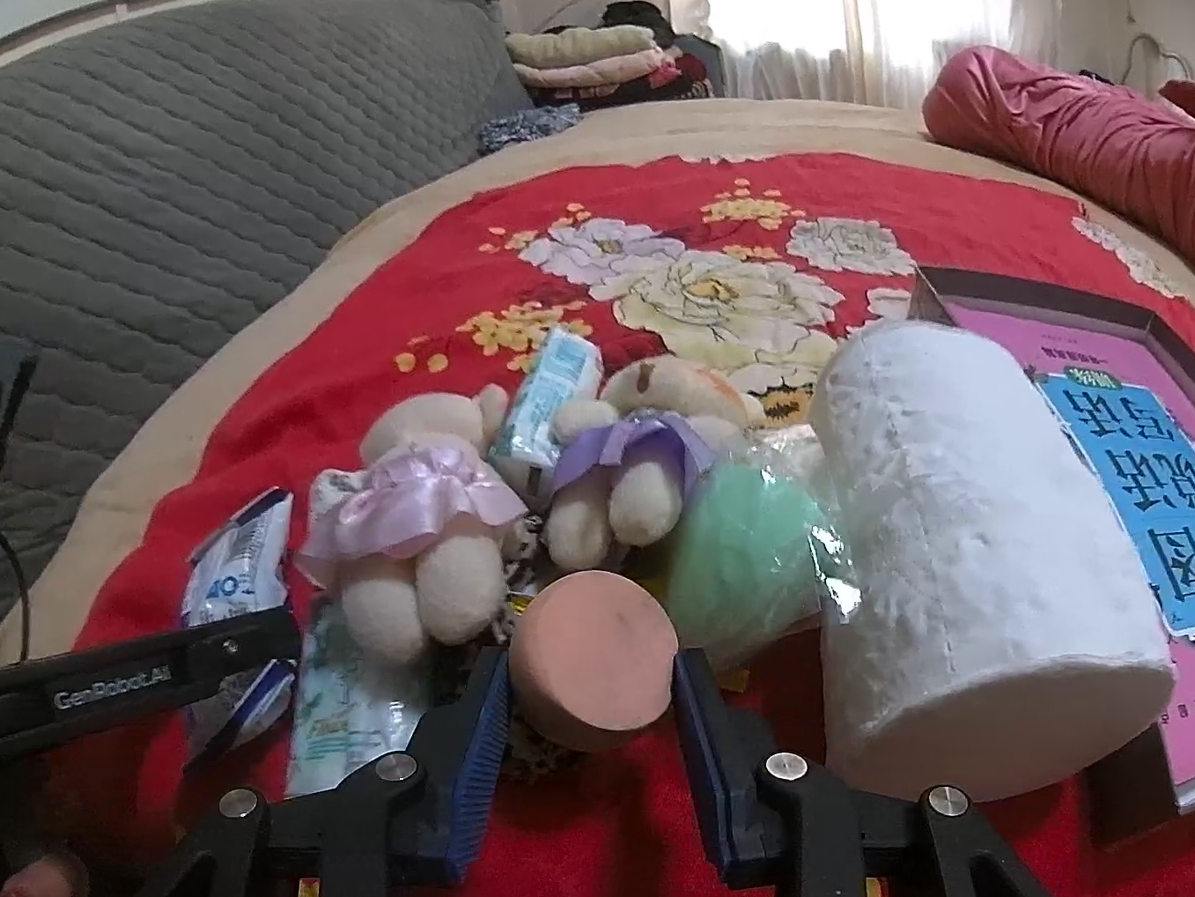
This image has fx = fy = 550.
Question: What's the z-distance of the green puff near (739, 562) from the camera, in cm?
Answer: 12.8

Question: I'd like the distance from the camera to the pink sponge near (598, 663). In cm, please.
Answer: 11.1

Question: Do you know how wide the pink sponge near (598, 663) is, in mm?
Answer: 36

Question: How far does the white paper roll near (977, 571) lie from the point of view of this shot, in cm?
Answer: 8.4

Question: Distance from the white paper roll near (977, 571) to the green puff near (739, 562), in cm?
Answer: 5.8

